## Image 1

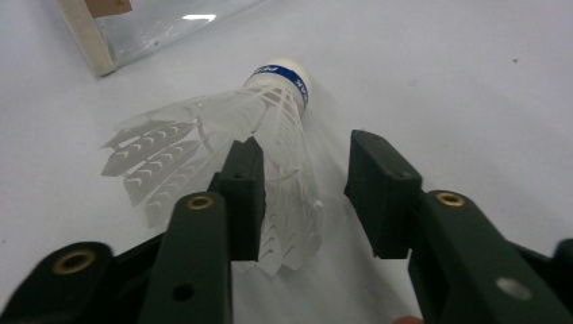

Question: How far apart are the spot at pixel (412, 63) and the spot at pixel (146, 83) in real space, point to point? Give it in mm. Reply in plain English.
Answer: The distance is about 133 millimetres.

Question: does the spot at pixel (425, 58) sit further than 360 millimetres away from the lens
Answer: No.

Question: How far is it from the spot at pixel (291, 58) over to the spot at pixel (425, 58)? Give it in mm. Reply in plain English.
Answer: That's roughly 66 millimetres.

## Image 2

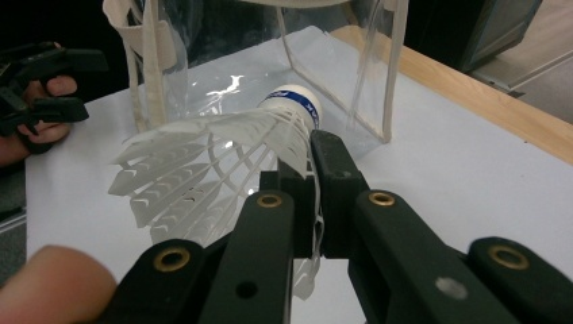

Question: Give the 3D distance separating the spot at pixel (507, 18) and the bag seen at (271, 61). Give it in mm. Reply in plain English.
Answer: approx 1599 millimetres

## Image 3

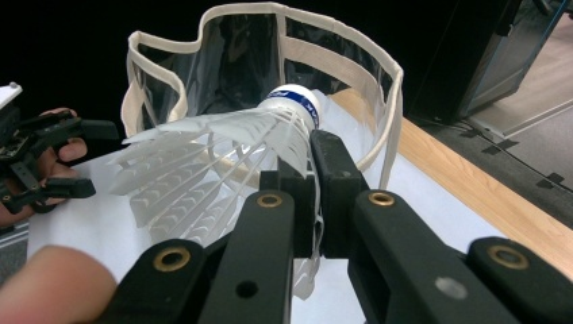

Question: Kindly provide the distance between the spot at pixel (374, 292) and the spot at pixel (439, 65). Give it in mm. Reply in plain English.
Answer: Approximately 1483 millimetres.

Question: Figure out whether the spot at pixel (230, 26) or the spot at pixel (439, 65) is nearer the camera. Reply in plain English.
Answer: The spot at pixel (230, 26) is closest.

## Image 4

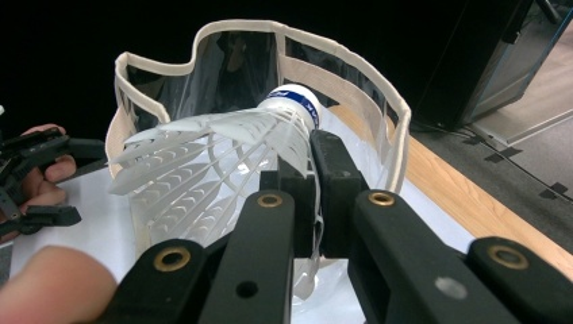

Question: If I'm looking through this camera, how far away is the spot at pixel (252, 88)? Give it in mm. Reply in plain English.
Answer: It's roughly 364 millimetres from the lens.

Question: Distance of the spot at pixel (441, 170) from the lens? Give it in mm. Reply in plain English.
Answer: The depth is 467 millimetres.

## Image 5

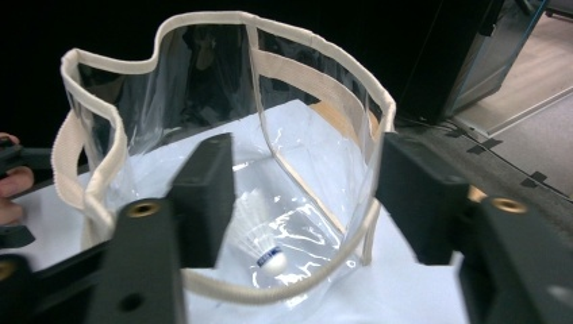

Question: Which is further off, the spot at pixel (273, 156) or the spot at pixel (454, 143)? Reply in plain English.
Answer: It would be the spot at pixel (454, 143).

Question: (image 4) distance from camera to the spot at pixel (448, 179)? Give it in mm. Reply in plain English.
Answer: I'd say 455 millimetres.

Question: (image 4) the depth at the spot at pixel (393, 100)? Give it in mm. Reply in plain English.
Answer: About 208 millimetres from the camera.

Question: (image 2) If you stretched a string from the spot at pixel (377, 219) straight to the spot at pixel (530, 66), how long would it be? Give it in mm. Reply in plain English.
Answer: approx 2130 millimetres

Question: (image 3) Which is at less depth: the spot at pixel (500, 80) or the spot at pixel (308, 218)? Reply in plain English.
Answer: It's the spot at pixel (308, 218).

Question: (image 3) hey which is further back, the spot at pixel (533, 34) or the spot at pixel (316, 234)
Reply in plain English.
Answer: The spot at pixel (533, 34) is further away.

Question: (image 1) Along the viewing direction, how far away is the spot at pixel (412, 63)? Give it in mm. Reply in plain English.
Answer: Looks like 142 millimetres.

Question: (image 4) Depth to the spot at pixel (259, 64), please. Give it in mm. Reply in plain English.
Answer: Roughly 340 millimetres from the viewpoint.

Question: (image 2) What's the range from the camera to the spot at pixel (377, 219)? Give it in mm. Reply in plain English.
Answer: Approximately 67 millimetres.

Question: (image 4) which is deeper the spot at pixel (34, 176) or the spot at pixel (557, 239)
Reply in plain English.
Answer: Probably the spot at pixel (557, 239).

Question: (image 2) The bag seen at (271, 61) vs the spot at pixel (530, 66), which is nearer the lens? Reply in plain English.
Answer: Should be the bag seen at (271, 61).

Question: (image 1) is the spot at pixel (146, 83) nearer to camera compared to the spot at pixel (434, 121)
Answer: No.

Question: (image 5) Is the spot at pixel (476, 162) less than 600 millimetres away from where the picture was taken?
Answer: No.

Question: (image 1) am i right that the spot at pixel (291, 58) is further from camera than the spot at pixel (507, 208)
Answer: Yes.

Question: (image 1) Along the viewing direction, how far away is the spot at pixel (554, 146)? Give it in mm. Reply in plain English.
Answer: Roughly 116 millimetres.

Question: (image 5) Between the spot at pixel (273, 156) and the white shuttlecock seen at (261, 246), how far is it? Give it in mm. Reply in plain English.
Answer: Estimated: 147 millimetres.

